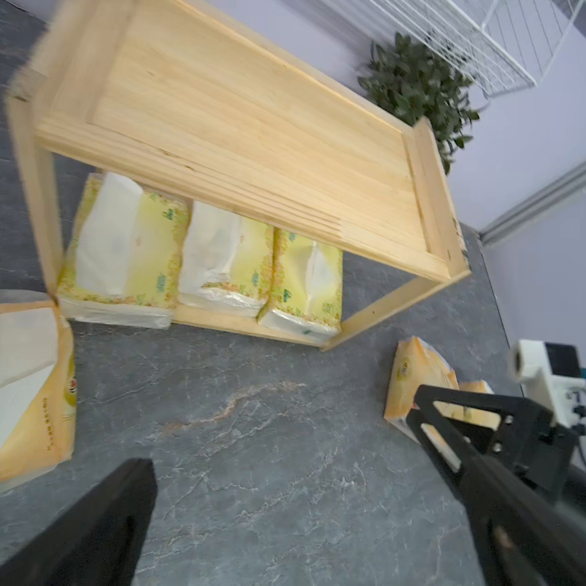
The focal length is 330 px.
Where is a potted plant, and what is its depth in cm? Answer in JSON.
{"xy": [414, 84], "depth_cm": 44.8}
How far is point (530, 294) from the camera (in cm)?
77.3
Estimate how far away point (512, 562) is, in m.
0.078
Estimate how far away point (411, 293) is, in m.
0.322
